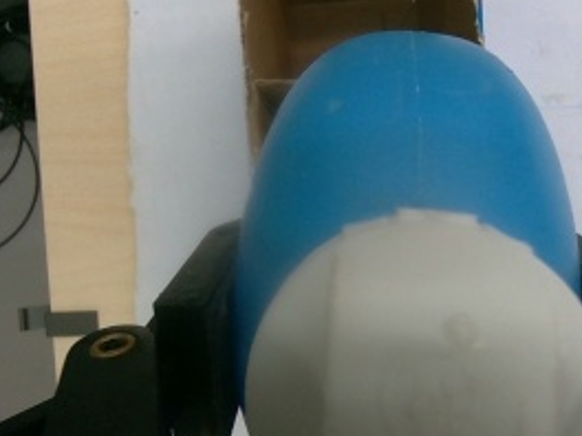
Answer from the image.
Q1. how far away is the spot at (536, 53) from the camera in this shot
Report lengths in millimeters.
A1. 338 mm

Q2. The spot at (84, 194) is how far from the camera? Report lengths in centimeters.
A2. 41.5 cm

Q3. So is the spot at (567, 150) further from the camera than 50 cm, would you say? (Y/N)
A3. N

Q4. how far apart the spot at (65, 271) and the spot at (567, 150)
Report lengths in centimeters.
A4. 41.4 cm

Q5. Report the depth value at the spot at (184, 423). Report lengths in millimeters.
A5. 80 mm

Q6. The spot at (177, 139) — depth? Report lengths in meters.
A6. 0.385 m

